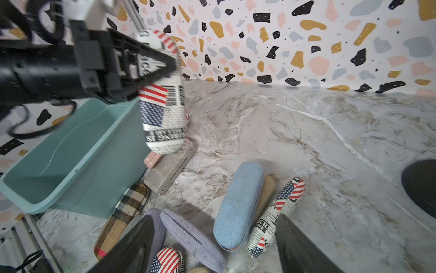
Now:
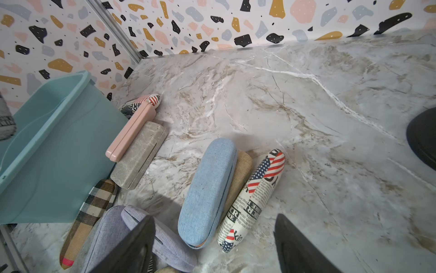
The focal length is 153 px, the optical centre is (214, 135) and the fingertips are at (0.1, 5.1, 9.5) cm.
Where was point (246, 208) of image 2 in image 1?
[275, 222]
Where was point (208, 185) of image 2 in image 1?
[242, 199]
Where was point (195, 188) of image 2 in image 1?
[230, 200]
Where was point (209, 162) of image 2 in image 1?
[241, 180]
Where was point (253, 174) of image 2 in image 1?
[280, 194]
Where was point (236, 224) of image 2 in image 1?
[266, 234]
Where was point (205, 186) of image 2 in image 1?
[239, 200]
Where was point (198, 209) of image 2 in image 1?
[233, 218]
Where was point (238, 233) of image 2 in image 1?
[267, 242]
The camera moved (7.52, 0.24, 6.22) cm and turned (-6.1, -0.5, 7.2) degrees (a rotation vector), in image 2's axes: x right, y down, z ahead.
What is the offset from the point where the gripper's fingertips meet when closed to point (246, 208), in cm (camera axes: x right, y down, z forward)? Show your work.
In image 1: (275, 222)
Lens distortion: small
With the camera's turn undone = (275, 222) rotated by (6.1, 0.5, -7.2) degrees = (282, 194)
Parallax in x = 282 - 246 = 36 px
Pixels from centre = 282 - 214 = 68 px
Depth = (focal length * move right - pixels from centre * move ahead) / parallax = (153 * 7.52 - 68 * 6.22) / 36 = (1150.56 - 422.96) / 36 = 727.6 / 36 = 20.2 cm
Right of the camera ≈ 4.3 cm
Down from the camera ≈ 9.0 cm
From the fingertips = (right, down, depth) - fingertips = (4.3, 9.0, 20.2) - (0.1, 5.1, 9.5) = (4.2, 3.9, 10.7) cm
If I closed now, would that point be between the fingertips? no
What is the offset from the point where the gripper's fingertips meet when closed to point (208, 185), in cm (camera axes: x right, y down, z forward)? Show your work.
In image 1: (242, 199)
Lens distortion: small
With the camera's turn undone = (242, 199) rotated by (6.1, 0.5, -7.2) degrees = (249, 177)
Parallax in x = 249 - 208 = 41 px
Pixels from centre = 249 - 214 = 35 px
Depth = (focal length * move right - pixels from centre * move ahead) / parallax = (153 * 7.52 - 35 * 6.22) / 41 = (1150.56 - 217.7) / 41 = 932.86 / 41 = 22.8 cm
Right of the camera ≈ -1.0 cm
Down from the camera ≈ 6.9 cm
From the fingertips = (right, down, depth) - fingertips = (-1.0, 6.9, 22.8) - (0.1, 5.1, 9.5) = (-1.1, 1.8, 13.3) cm
If I closed now, would that point be between the fingertips? no
